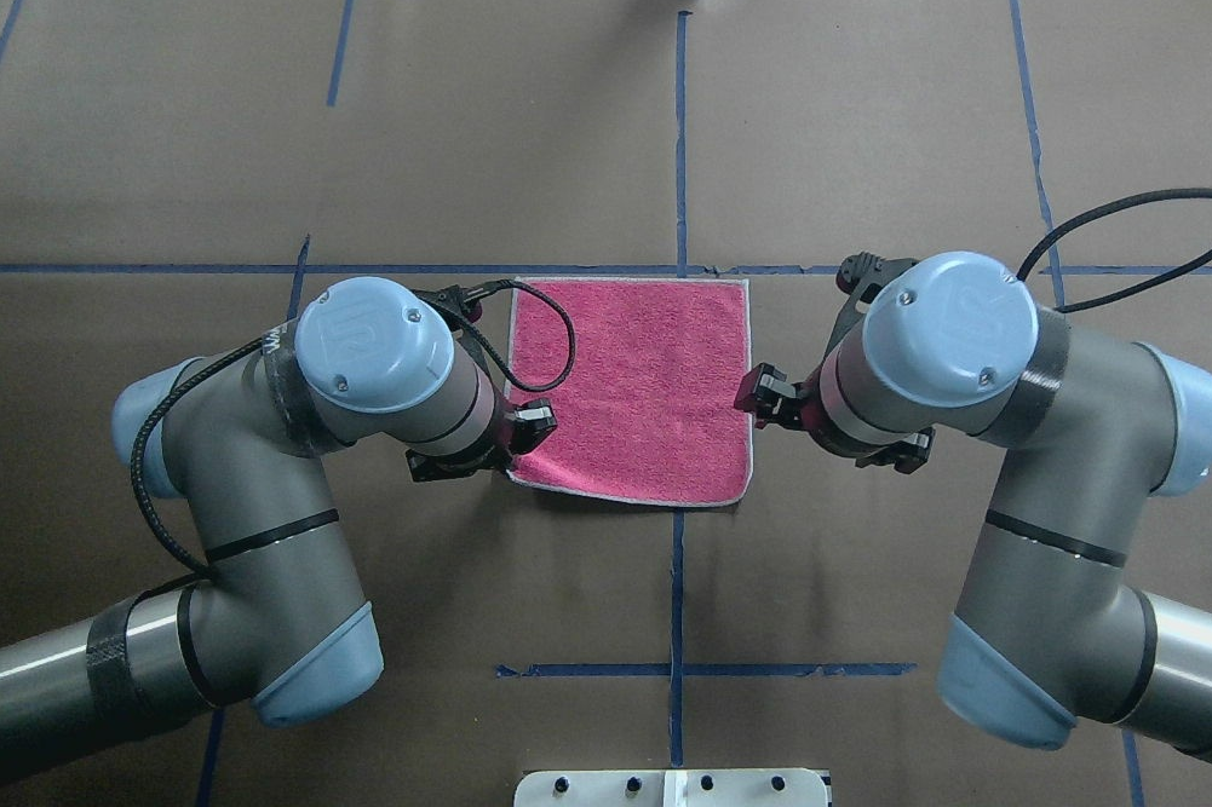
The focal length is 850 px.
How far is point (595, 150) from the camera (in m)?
0.95
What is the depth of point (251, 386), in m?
0.48
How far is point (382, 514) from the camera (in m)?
0.80
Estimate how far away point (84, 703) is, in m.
0.46
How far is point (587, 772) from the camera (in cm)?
71.3
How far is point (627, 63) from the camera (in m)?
0.99
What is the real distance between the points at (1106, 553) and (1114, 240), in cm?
58.7
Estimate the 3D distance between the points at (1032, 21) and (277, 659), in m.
1.02
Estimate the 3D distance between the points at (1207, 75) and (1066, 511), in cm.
80.2
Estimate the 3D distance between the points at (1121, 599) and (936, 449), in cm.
38.7
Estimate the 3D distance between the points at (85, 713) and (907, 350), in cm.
47.9
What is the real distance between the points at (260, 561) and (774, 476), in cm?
46.7
